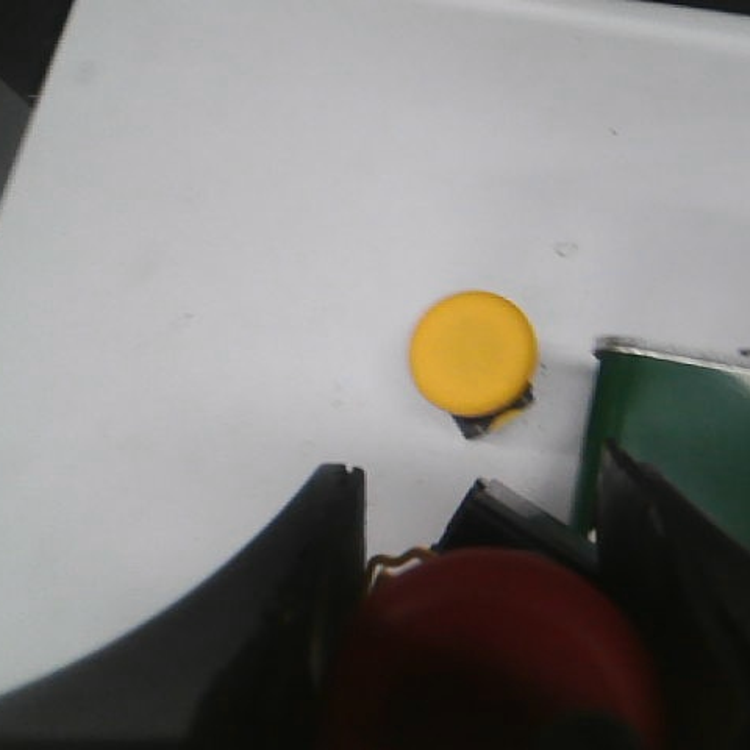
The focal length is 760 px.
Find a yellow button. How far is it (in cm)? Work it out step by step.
Location: (474, 352)
Edges: (421, 392), (532, 324)
Size in pixels = sqrt((532 - 421)^2 + (392 - 324)^2) = 130 px
Real size ≈ 3.8 cm
Depth = focal length * real size / size in pixels = 760 * 3.8 / 130 = 22.2 cm
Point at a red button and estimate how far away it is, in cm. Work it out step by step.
Location: (494, 647)
Edges: (342, 648), (642, 648)
Size in pixels = 642 - 342 = 300 px
Real size ≈ 3.8 cm
Depth = focal length * real size / size in pixels = 760 * 3.8 / 300 = 9.6 cm
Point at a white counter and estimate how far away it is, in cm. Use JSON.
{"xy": [214, 235], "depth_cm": 31.3}
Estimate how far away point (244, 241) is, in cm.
31.2
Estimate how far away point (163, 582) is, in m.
0.282
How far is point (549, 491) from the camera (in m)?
0.286
